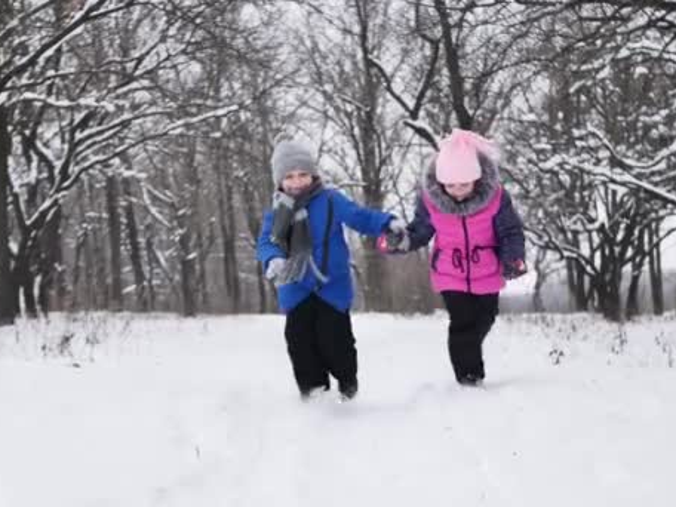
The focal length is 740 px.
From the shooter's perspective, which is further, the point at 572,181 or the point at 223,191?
the point at 223,191

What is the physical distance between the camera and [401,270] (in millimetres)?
30541

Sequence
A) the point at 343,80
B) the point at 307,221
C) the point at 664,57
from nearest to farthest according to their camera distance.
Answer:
the point at 307,221 < the point at 664,57 < the point at 343,80

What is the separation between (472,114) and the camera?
54.4ft

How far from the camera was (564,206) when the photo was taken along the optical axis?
2149 cm

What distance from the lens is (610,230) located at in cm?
1915

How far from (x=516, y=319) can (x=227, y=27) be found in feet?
26.9

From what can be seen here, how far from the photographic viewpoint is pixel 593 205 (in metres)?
21.1

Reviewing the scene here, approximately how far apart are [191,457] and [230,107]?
10.9 metres

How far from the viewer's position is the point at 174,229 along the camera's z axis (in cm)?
3097

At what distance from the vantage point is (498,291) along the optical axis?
4826mm

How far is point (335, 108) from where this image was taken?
1006 inches

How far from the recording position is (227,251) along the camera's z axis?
103 feet

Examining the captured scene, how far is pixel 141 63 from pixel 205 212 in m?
20.3

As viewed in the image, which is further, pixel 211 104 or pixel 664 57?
pixel 211 104

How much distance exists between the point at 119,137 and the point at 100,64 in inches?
221

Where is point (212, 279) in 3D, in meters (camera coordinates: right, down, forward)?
(-9.01, 1.87, 54.21)

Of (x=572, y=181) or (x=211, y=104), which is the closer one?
(x=211, y=104)

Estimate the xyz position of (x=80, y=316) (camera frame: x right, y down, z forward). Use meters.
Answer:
(-4.39, 1.08, 12.96)

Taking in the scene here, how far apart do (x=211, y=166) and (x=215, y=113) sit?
17.6 meters

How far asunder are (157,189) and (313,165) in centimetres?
2910

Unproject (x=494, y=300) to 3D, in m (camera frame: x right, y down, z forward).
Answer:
(1.04, 0.31, 4.87)

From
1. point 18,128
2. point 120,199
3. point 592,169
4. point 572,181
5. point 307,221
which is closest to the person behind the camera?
point 307,221
